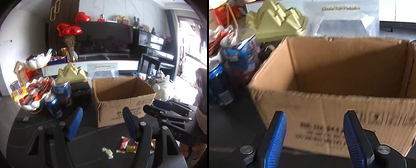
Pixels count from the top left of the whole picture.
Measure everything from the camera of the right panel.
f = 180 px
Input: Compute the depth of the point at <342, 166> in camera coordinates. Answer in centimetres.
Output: 28.1 cm
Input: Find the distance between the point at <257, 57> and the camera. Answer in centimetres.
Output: 43.9 cm
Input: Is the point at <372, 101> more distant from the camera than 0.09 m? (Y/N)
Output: Y
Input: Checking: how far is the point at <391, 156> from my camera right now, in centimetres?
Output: 7.4 cm
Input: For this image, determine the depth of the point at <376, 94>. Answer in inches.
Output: 14.2 in
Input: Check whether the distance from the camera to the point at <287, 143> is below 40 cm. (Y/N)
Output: Y
